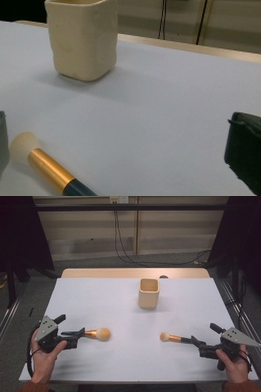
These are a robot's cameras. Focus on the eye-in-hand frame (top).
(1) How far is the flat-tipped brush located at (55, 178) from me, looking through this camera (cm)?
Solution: 16.6 cm
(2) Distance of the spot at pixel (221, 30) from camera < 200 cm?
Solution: yes
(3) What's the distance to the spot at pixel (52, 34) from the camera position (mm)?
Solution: 300 mm
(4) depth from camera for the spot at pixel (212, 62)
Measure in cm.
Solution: 39.1 cm
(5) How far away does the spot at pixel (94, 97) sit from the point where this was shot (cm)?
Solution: 29.2 cm
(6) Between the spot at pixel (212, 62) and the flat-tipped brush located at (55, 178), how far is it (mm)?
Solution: 318 mm
